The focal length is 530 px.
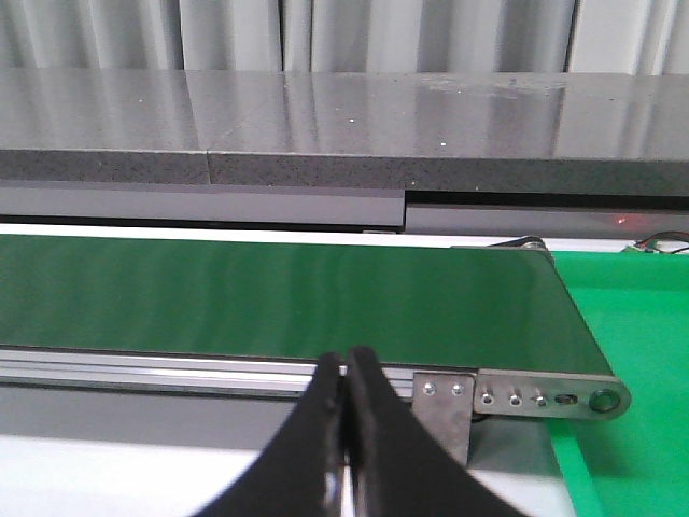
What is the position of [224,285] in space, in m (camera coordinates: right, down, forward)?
(-0.082, 0.028, 0.373)

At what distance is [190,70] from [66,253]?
34.88 inches

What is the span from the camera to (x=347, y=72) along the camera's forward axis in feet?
4.021

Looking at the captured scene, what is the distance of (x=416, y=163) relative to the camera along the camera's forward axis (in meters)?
0.568

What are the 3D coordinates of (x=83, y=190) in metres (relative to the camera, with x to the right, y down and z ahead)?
(-0.304, -0.066, 0.629)

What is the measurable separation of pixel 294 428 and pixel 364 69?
4.134 ft

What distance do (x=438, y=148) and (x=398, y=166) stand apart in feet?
0.192

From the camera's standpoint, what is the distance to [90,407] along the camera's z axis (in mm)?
367

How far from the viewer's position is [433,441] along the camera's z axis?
7.8cm

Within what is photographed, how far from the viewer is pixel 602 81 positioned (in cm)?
101.2

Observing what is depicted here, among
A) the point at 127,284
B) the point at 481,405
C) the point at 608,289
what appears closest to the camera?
the point at 481,405

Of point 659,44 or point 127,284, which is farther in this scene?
point 659,44

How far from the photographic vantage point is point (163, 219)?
0.643 metres

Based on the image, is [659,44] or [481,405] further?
[659,44]

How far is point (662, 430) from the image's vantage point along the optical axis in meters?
0.339

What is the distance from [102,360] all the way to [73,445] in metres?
0.072

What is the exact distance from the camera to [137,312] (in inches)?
13.49

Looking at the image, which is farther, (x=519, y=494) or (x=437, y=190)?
(x=437, y=190)

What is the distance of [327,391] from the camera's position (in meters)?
0.092

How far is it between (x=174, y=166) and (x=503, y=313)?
410mm

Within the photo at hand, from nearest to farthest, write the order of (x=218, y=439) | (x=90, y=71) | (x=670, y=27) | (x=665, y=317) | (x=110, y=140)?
(x=218, y=439)
(x=665, y=317)
(x=110, y=140)
(x=670, y=27)
(x=90, y=71)

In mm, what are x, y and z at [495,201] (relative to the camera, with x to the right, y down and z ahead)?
(176, -50, 606)

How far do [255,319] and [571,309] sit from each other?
202 millimetres
